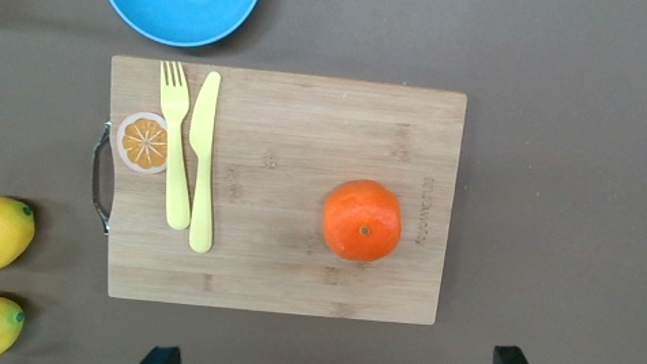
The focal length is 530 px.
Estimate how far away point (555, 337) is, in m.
0.565
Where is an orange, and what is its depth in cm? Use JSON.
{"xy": [363, 213], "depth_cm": 45.7}
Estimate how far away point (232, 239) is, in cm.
51.5
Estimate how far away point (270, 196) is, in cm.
50.9
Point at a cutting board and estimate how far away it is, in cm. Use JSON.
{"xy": [296, 135], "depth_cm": 49.8}
